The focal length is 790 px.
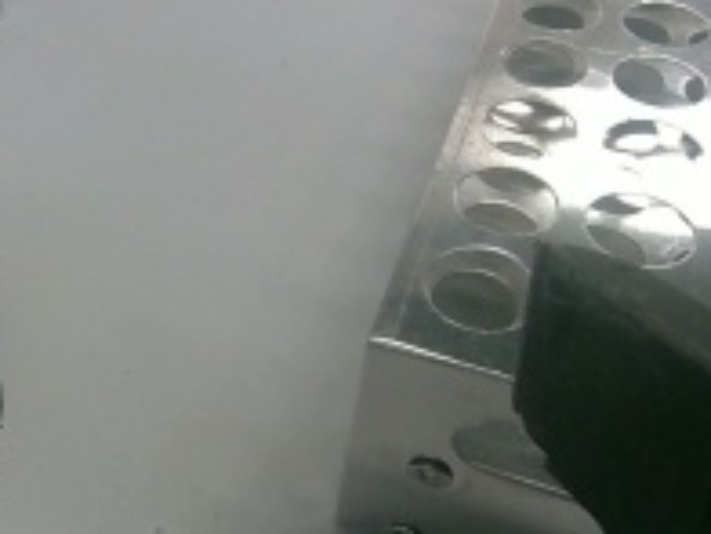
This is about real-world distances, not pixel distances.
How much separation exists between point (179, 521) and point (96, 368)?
51 mm

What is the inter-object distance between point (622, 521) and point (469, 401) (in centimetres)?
5.0

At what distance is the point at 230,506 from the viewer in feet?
0.614

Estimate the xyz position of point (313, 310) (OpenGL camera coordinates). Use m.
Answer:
(-0.013, -0.013, -0.230)

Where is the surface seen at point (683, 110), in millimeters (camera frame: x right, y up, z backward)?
(67, 32, -182)

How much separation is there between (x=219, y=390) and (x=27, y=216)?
9.4 cm

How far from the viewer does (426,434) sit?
148mm

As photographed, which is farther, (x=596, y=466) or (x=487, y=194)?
(x=487, y=194)

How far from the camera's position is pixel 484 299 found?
14.2cm

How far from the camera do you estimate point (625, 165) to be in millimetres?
168

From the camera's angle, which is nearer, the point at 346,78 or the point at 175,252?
the point at 175,252

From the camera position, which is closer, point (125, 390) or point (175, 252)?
point (125, 390)

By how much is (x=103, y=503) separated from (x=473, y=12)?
0.248 metres

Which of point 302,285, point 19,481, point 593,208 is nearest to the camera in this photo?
point 593,208

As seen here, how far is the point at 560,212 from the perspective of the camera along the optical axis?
15.8 cm

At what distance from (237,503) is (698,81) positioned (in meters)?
0.140

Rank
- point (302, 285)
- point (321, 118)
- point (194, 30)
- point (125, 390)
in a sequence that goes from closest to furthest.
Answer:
point (125, 390)
point (302, 285)
point (321, 118)
point (194, 30)

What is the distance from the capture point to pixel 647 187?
165 millimetres

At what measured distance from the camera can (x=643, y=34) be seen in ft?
0.662

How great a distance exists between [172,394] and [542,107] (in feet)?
0.374

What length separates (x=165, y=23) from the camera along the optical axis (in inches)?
12.69

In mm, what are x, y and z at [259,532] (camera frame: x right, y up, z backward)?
(-23, -63, -184)

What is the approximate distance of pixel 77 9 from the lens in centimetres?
32.7
